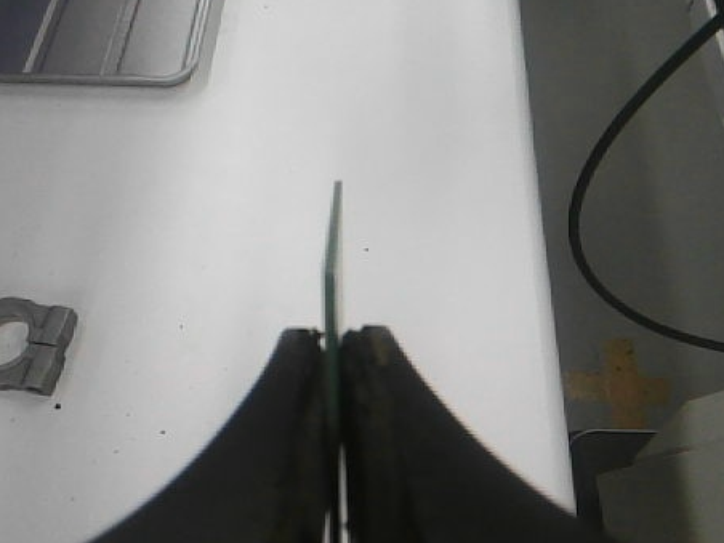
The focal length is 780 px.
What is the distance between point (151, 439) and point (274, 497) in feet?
0.906

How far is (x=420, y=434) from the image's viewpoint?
0.089m

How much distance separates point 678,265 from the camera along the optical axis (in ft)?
3.959

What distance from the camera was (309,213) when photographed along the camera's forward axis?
1.271 feet

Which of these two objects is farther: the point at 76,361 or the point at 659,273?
the point at 659,273

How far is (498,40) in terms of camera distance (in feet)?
1.450

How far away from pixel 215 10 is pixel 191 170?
118 millimetres

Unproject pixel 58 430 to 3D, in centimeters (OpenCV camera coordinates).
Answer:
(-12.8, 6.7, 33.7)

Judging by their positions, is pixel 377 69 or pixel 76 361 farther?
pixel 377 69

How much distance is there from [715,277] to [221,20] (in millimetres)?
968

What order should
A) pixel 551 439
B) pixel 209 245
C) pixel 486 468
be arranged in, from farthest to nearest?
pixel 209 245
pixel 551 439
pixel 486 468

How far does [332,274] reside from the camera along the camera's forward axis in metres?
0.159

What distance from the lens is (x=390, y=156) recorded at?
0.404 m

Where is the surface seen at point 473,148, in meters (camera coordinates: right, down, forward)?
(0.058, -0.064, 0.405)

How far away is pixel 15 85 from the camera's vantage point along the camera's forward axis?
0.431m

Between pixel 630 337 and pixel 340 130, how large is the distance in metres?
0.853

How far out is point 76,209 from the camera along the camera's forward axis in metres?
0.391

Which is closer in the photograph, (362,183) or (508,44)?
(362,183)

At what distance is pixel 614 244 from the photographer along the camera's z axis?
122.7 centimetres

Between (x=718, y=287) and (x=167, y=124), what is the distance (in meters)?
0.998

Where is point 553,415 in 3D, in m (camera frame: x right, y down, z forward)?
(0.079, 0.059, 0.337)

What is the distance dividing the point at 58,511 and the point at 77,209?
0.480 feet

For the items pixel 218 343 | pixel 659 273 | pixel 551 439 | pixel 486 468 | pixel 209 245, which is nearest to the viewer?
pixel 486 468
